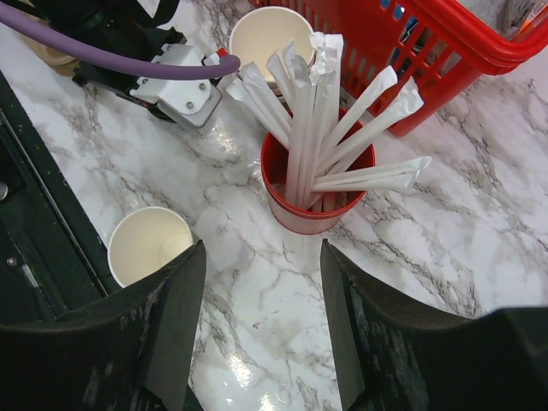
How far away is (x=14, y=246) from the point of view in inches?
17.65

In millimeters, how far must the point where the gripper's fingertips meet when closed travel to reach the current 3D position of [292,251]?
294

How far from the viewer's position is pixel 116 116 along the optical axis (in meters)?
0.485

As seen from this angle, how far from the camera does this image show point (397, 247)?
43.7 cm

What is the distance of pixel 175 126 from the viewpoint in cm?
47.9

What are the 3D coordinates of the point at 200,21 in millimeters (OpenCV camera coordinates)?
(-116, -285, 512)

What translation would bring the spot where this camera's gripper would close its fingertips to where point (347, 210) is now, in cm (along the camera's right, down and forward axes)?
(6.9, -1.7, 15.1)

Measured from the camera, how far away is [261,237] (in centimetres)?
44.4

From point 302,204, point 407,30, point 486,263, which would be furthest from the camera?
point 486,263

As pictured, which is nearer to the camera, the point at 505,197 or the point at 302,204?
the point at 302,204

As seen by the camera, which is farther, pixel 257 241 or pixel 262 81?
pixel 257 241

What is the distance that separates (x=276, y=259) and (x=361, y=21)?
11.23 inches

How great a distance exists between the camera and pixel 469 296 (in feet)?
1.383

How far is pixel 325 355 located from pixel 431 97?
0.317 m

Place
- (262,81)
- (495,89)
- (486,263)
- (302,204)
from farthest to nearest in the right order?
(495,89)
(486,263)
(302,204)
(262,81)

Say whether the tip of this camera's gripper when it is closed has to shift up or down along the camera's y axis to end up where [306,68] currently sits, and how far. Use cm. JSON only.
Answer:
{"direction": "up", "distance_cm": 12.6}

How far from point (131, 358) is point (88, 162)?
0.472 metres

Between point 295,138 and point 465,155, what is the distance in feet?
0.929

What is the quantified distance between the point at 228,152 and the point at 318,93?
0.221 m

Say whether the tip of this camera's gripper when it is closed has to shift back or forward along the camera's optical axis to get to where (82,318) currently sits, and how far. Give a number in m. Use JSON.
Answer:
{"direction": "back", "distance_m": 0.077}

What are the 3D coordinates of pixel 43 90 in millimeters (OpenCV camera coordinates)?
(-349, -175, 497)

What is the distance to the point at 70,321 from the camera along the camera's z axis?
0.070 m

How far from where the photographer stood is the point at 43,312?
43.0 cm

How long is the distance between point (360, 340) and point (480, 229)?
43.5cm

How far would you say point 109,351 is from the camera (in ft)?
0.210

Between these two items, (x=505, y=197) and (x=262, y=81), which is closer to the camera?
(x=262, y=81)

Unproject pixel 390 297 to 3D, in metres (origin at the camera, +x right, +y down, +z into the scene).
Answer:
(0.030, 0.023, 0.087)
